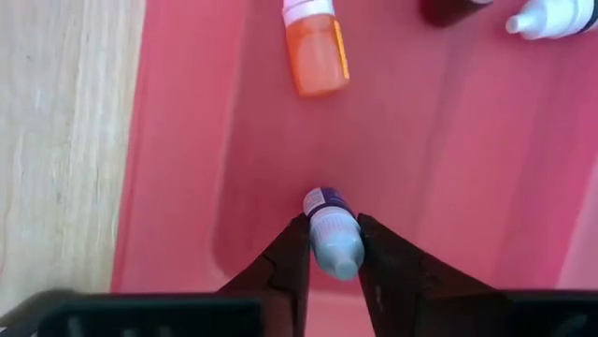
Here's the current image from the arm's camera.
In this image, the depth of the small blue-bodied bottle at pixel (333, 233) is roughly 8.8 cm.
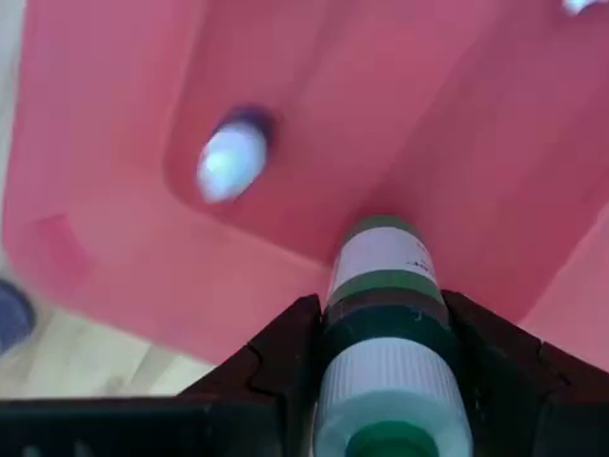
In this image, the depth of the small cylindrical green-labelled dropper bottle at pixel (381, 316) is roughly 7.7 cm.
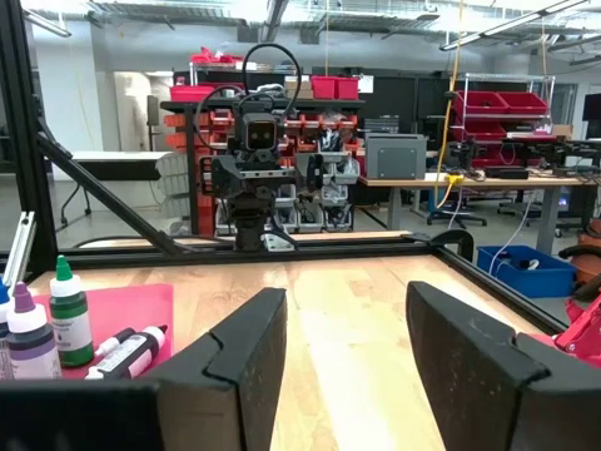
In this image, the depth of the surface at (387, 24) is roughly 451.6 cm.
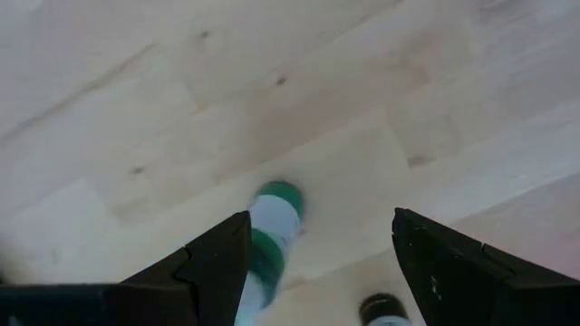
In this image, the depth of the surface at (164, 155) is roughly 19.1 cm.
